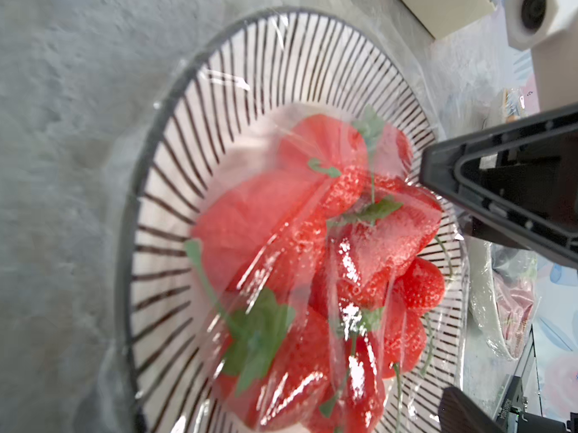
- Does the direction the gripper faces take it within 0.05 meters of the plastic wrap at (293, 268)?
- Yes
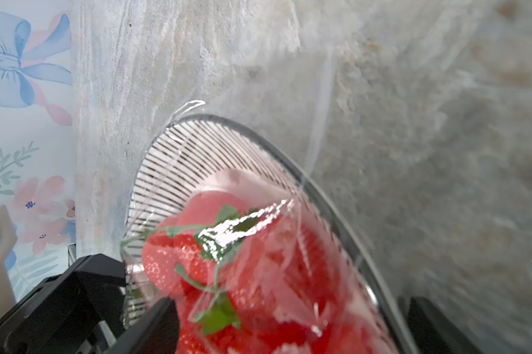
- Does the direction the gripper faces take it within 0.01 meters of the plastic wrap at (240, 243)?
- No
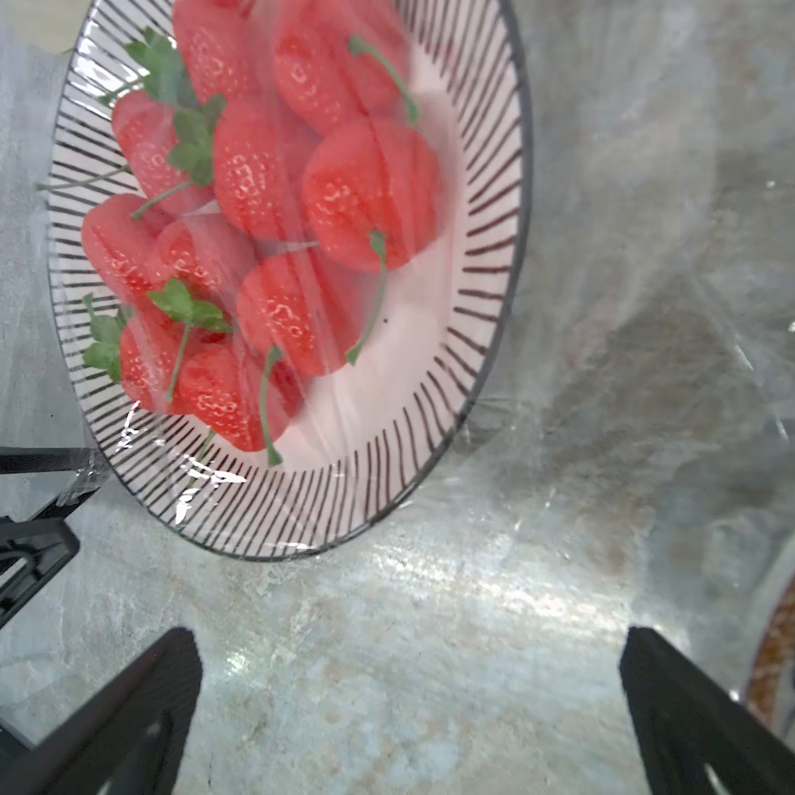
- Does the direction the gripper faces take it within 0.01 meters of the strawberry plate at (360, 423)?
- No
